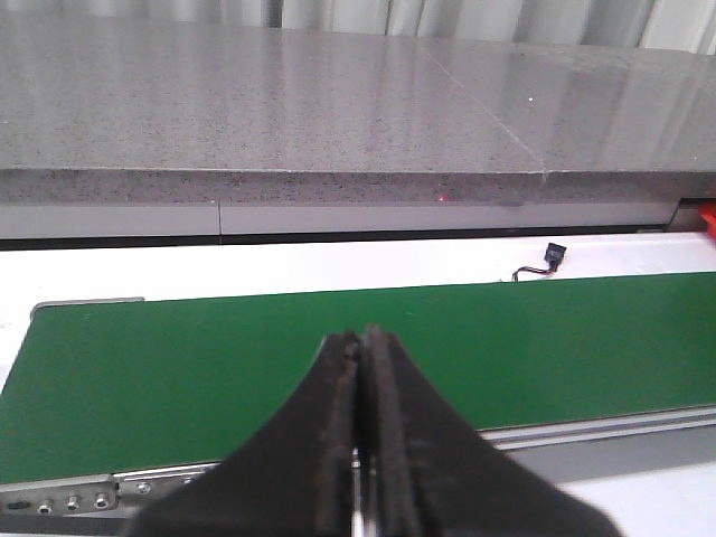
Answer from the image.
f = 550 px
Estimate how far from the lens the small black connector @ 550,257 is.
656 millimeters.
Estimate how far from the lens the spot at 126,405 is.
351 millimeters.
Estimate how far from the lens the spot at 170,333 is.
406 millimeters.
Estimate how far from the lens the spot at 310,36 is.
1078 millimeters.
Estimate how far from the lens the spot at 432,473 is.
63 millimeters.
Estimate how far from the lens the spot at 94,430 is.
334 millimeters.
